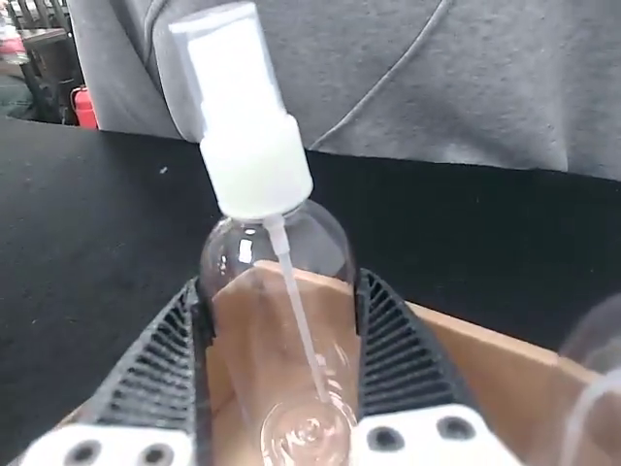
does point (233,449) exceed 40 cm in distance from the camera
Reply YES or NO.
NO

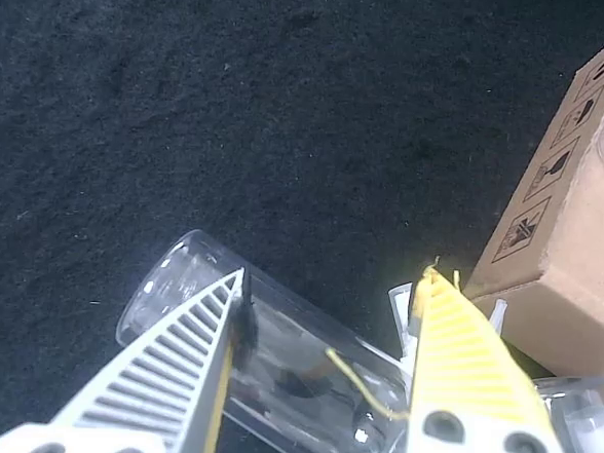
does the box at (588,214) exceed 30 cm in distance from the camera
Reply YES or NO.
NO

